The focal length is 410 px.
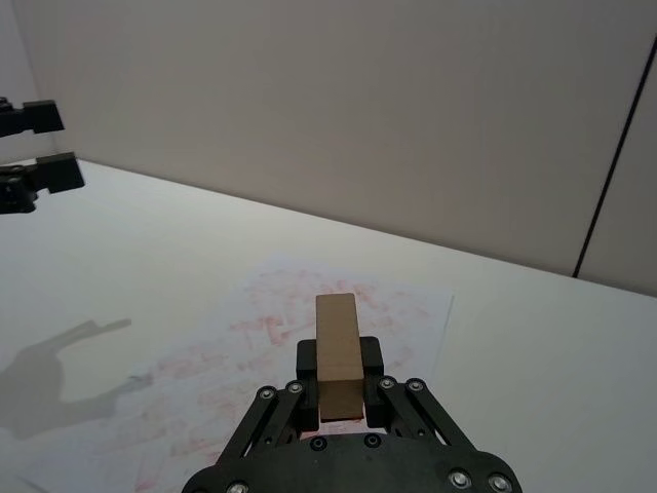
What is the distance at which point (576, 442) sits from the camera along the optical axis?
260 millimetres

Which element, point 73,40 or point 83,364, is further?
point 73,40

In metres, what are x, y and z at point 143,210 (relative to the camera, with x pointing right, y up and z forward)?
(-0.267, 0.052, 0.572)

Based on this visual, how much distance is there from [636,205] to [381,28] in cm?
34.6

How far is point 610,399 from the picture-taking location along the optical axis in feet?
0.966

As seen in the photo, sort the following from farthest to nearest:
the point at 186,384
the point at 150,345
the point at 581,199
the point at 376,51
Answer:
1. the point at 376,51
2. the point at 581,199
3. the point at 150,345
4. the point at 186,384

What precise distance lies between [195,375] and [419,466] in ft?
0.770

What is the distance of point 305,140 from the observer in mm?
570

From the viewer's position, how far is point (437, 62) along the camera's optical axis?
0.463 meters

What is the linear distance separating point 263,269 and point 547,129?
34.5 cm

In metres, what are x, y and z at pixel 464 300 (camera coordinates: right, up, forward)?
(0.133, -0.054, 0.401)

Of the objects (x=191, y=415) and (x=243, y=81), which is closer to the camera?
(x=191, y=415)

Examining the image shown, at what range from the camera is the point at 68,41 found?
0.707m

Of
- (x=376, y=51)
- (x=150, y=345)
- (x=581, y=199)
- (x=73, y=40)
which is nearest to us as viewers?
(x=150, y=345)

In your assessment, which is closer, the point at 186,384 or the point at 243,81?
the point at 186,384

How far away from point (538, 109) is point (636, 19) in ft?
0.351

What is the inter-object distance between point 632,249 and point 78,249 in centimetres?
62.4

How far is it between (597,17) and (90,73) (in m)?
0.762

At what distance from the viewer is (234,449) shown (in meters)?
0.119

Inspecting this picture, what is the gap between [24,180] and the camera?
0.216 metres

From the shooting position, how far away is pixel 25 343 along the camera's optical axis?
322mm

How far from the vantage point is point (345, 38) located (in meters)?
0.500

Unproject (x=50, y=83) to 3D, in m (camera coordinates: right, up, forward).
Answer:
(-0.537, 0.312, 0.765)
